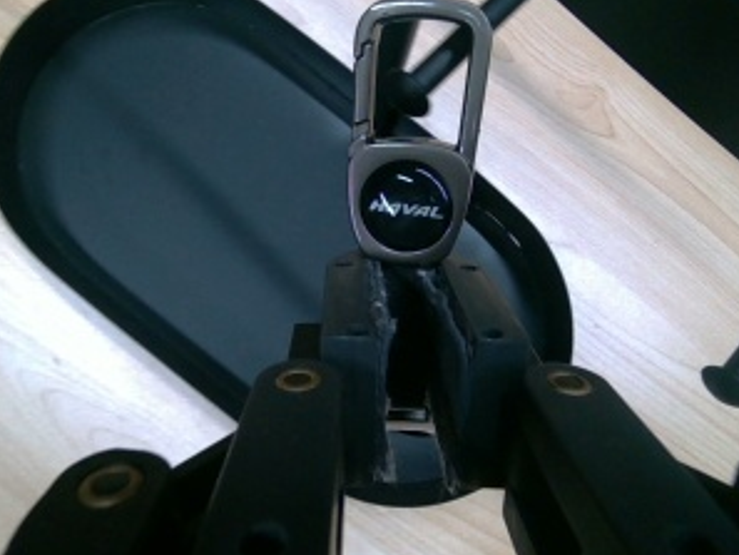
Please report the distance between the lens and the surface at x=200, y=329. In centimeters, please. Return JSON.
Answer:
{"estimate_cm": 26.2}
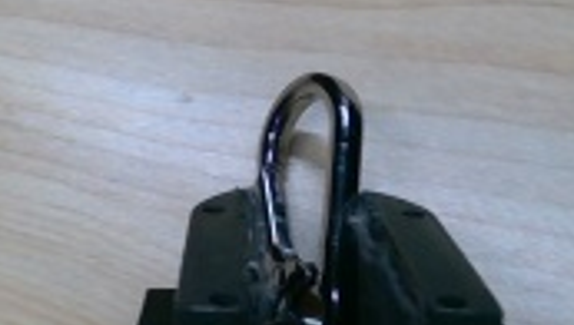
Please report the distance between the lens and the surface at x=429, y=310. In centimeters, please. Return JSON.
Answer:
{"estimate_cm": 7.2}
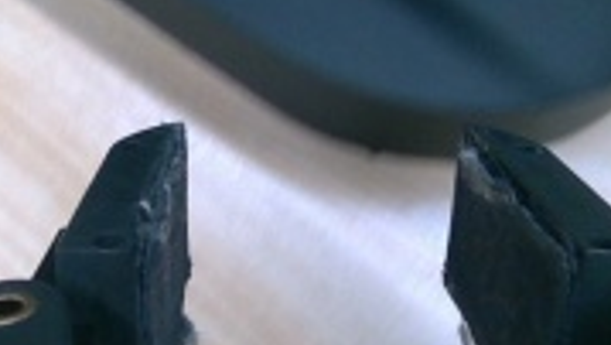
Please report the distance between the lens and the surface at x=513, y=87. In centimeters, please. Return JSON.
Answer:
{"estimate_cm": 20.1}
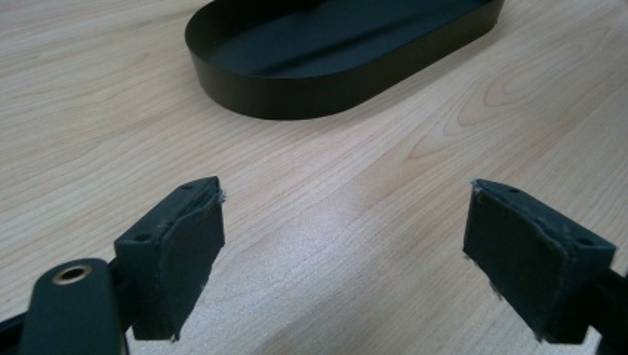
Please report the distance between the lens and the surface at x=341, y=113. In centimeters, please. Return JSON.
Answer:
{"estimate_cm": 20.9}
